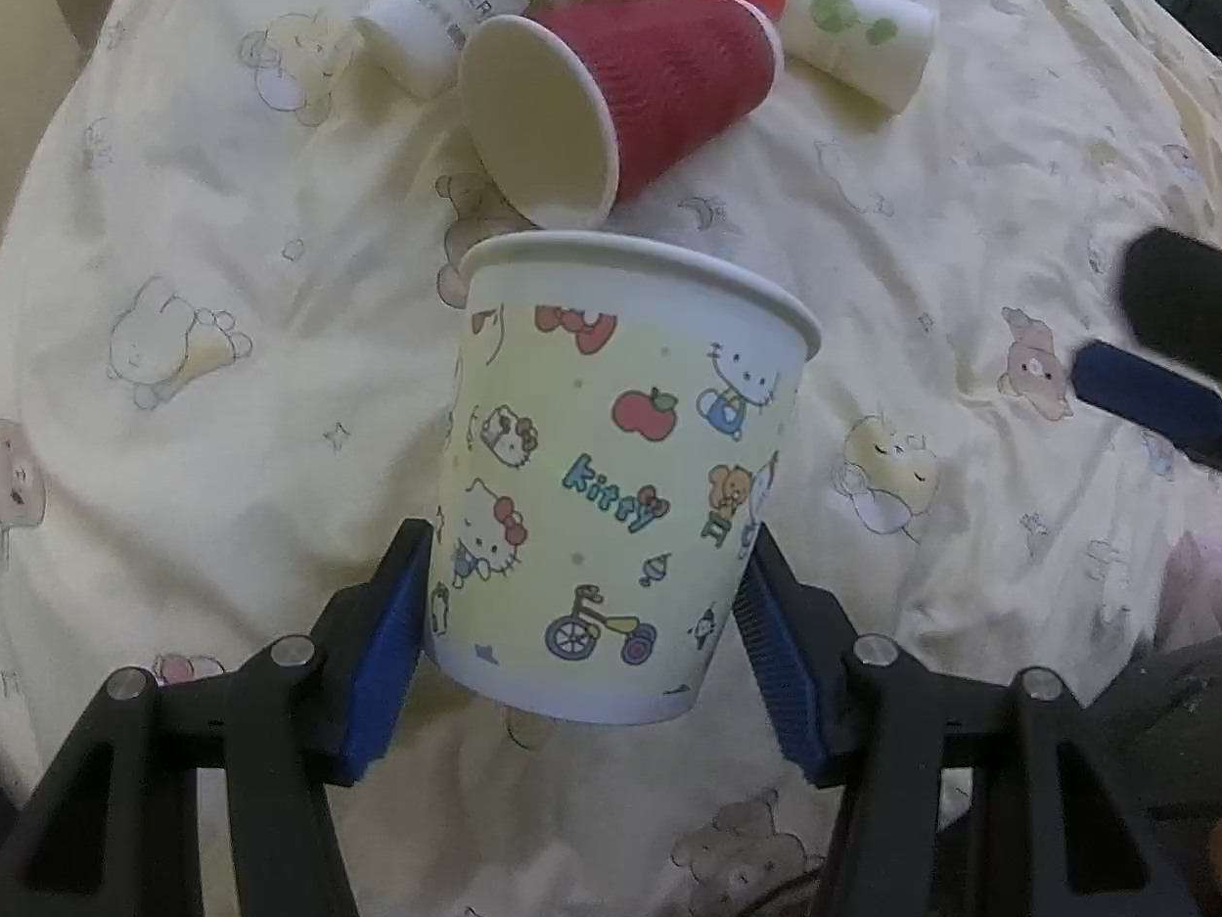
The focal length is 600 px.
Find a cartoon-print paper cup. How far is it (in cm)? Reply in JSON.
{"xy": [606, 476], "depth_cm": 8.4}
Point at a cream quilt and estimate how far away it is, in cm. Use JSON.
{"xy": [186, 242], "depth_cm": 18.6}
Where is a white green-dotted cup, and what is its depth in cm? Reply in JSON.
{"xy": [861, 31], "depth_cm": 25.3}
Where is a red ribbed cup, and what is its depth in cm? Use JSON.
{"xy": [627, 96], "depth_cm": 17.9}
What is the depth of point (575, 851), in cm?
15.1
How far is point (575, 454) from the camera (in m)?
0.09
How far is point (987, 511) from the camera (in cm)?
22.3
